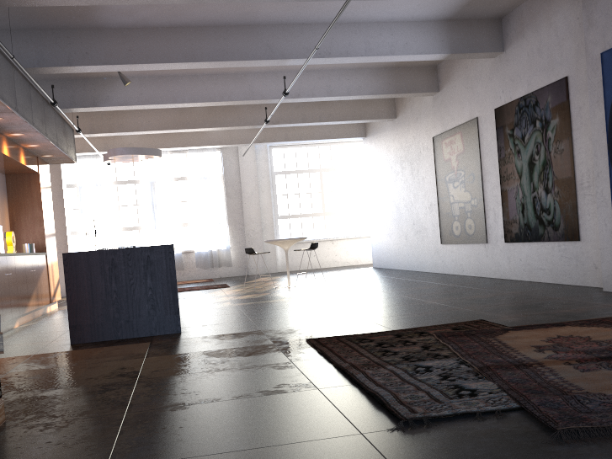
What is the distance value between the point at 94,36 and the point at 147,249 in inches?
149

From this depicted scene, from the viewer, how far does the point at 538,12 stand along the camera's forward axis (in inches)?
398

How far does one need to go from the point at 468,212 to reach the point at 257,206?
32.2ft

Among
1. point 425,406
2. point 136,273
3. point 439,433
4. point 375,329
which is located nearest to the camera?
point 439,433

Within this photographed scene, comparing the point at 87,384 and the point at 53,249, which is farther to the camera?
the point at 53,249

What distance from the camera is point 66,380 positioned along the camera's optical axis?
219 inches

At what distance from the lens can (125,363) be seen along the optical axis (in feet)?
20.2

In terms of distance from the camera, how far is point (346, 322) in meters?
7.64

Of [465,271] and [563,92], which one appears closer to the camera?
[563,92]

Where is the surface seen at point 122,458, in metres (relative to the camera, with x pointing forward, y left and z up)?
(3.27, 0.80, -1.00)

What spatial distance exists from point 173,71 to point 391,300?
595 centimetres

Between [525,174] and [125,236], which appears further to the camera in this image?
[125,236]

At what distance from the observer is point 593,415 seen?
3.12 meters

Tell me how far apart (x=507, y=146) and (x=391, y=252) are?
7136 millimetres

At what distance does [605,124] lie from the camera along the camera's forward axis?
8.27 m

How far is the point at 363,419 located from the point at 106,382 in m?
2.42

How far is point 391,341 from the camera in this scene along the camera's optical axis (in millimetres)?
5894

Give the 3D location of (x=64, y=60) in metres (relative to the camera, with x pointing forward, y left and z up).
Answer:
(10.22, 3.23, 2.26)

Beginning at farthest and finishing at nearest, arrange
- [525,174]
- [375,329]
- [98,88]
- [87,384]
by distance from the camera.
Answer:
1. [98,88]
2. [525,174]
3. [375,329]
4. [87,384]

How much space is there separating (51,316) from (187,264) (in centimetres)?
949

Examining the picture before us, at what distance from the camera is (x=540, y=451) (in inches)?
110

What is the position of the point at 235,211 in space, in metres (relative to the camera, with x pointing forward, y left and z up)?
(21.91, 2.06, 0.51)

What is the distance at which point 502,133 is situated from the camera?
11.5 metres
